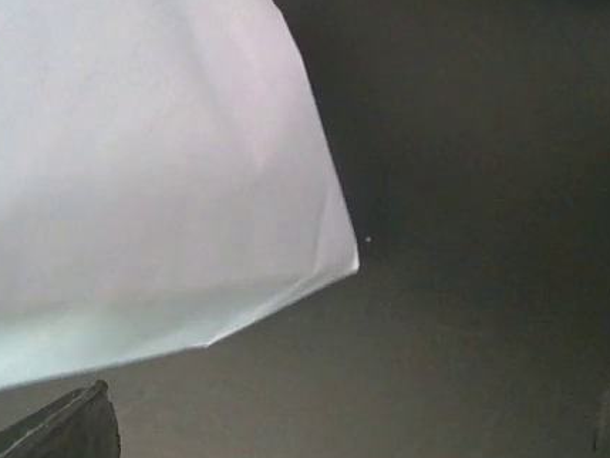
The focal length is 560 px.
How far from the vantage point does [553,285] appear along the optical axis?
0.960 ft

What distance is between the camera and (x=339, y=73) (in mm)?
336

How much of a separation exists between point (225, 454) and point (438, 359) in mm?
121

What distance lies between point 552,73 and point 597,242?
0.10 metres

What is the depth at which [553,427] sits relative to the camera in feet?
0.91

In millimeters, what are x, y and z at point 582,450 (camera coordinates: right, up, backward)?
(140, -112, -272)

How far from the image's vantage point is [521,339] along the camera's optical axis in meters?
0.29

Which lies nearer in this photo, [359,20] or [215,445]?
[215,445]

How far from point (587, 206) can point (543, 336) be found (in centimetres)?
7.7

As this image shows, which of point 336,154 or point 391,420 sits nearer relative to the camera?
point 391,420

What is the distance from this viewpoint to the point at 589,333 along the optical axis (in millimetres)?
285

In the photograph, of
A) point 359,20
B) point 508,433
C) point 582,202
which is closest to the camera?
point 508,433

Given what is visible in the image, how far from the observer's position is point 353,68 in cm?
33.6

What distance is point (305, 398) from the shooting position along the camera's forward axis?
29.3 centimetres

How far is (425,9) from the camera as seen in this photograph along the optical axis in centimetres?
34.0

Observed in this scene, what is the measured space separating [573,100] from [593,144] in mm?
29

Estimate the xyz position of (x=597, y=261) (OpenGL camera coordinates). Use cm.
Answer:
(16.0, -1.8, -29.3)

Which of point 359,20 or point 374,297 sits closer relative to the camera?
point 374,297

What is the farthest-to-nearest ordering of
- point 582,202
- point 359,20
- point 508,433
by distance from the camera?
point 359,20 > point 582,202 > point 508,433

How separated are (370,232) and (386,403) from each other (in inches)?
3.60

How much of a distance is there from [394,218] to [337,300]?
0.06 m

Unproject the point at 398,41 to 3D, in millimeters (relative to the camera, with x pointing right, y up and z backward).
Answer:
(58, 115, -336)

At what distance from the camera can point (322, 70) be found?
1.108 ft
